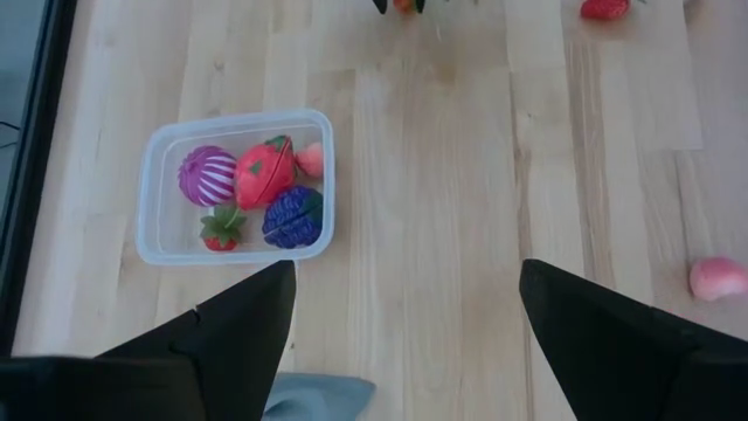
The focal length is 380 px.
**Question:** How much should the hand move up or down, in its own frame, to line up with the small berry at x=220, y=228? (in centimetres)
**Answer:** down 6.7

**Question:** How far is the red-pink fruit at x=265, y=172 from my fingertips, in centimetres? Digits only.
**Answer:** 23.0

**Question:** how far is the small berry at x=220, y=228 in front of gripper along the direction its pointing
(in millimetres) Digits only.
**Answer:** 203

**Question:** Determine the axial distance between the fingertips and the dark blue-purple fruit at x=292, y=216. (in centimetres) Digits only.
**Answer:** 18.1

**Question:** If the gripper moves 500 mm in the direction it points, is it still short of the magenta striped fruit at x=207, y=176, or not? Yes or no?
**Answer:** no

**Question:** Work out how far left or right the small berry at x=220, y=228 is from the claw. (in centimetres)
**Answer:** left 14.5

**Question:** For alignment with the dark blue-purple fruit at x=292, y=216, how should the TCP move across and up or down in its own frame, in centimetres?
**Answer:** left 7.7 and down 4.8

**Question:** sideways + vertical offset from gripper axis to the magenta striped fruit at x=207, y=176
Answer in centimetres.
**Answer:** left 15.7 and down 2.5

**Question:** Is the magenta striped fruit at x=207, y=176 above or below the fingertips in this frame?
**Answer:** above

